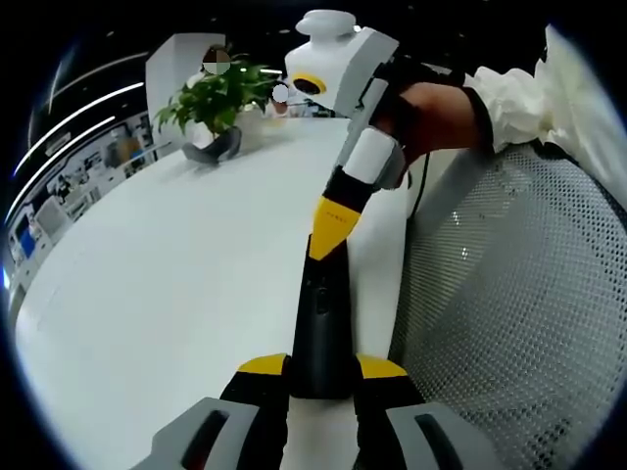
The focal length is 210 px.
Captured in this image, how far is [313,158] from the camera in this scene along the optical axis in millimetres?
436

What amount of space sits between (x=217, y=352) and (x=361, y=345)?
10.6cm

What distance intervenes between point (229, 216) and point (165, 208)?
0.176 m

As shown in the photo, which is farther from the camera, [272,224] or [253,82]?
[253,82]

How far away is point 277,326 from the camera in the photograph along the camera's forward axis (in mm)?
145

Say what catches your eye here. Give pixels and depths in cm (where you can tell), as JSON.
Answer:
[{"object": "white sleeve", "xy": [528, 92]}, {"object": "white tabletop", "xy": [168, 295], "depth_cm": 16.0}, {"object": "potted green plant", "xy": [215, 108], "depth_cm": 41.3}, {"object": "dark glove", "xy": [396, 110], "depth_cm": 9.1}, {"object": "dark remote control", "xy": [321, 324], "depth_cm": 12.9}]

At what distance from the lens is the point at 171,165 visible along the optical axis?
0.546 m

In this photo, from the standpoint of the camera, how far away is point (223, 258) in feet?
0.653

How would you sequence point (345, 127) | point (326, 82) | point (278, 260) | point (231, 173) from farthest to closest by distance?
point (345, 127) → point (231, 173) → point (278, 260) → point (326, 82)

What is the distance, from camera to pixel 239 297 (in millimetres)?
164

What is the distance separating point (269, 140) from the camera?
2.041 feet

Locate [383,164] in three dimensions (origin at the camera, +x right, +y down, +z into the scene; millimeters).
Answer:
(32, -47, 101)

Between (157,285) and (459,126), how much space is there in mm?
319

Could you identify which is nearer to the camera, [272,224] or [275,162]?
[272,224]

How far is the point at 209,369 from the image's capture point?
0.376 ft

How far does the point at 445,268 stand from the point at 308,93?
0.179 meters

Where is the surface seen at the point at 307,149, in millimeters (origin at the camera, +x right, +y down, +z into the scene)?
(-45, -269, 500)

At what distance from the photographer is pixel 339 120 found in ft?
3.354
